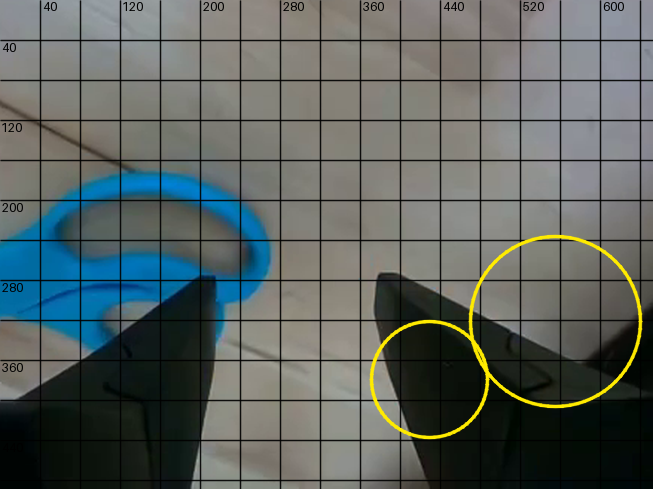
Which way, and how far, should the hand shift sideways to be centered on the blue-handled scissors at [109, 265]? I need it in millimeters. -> left: 49 millimetres
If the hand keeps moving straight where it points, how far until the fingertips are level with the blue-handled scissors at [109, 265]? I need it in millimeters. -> 15 millimetres
